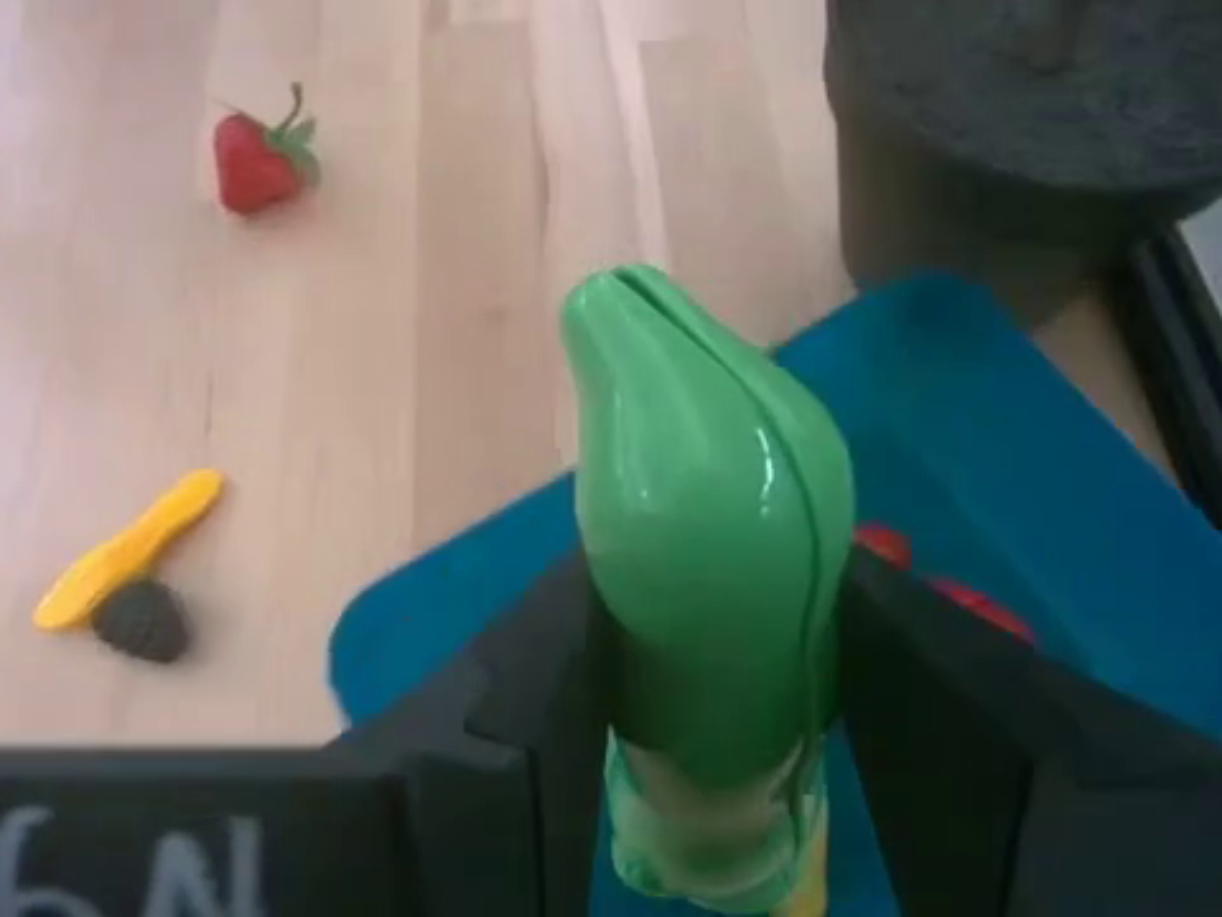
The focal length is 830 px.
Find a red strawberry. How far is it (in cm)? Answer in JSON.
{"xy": [266, 164], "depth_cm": 31.3}
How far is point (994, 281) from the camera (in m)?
0.231
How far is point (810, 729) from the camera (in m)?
0.096
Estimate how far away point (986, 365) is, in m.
0.224
